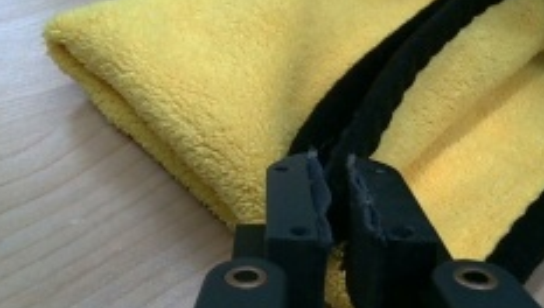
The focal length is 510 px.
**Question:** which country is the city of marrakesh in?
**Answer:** morocco

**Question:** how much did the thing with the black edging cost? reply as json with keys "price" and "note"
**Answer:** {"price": null, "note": "can't tell the price from a photo"}

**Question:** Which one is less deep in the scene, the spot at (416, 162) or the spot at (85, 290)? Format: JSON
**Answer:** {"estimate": "spot at (85, 290)"}

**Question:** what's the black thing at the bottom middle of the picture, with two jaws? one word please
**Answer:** gripper

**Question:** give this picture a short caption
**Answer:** gripper reaching for a folded yellow cloth

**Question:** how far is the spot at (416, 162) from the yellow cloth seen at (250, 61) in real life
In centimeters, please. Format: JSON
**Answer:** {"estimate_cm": 6.0}

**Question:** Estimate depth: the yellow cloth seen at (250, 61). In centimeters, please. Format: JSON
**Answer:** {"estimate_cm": 15.4}

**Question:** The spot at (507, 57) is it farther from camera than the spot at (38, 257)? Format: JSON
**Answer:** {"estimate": true}

